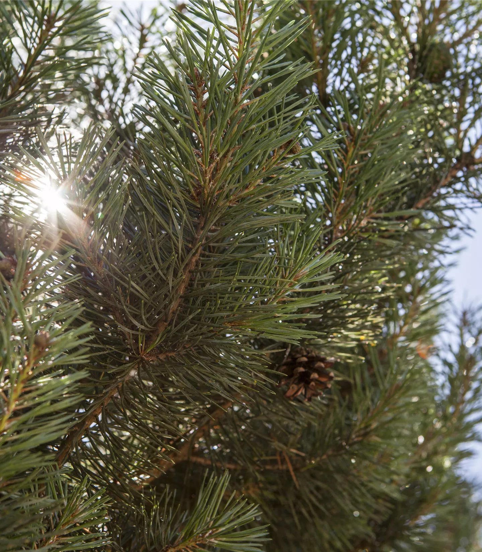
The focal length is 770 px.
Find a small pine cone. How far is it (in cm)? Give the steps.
Location: (306, 373)
Edges: (284, 393), (332, 360)
Apparent size = sqrt((332 - 284)^2 + (393 - 360)^2) = 58 px
Physical size: about 4.3 cm
Depth = focal length * physical size / apparent size = 770 * 4.3 / 58 = 57.1 cm
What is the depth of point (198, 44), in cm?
44.5
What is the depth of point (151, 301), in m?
0.463
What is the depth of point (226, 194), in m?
0.459
